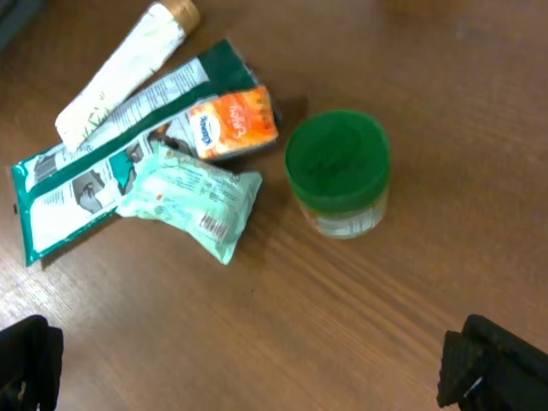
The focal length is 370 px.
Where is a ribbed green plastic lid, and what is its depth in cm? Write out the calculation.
Position in the image: (336, 155)
Endpoints: (332, 110), (343, 211)
Apparent size = √((343 − 332)² + (211 − 110)²) = 102 px
Physical size ≈ 6.9 cm
Distance = focal length × physical size ÷ apparent size = 370 × 6.9 ÷ 102 = 25.0 cm
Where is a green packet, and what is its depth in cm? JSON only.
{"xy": [72, 186], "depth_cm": 39.7}
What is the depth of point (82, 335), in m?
0.340
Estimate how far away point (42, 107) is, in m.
0.493
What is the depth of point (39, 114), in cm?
48.9
